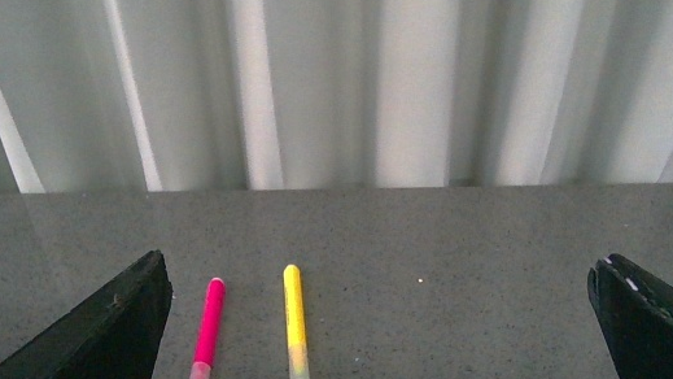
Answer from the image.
Along where the gripper points, the separation between its tips and the pink pen is 235 millimeters.
In the tool frame, the up-or-down offset from the tool line to the pink pen is 282 millimeters down.
Relative to my fingers, the pink pen is on my left.
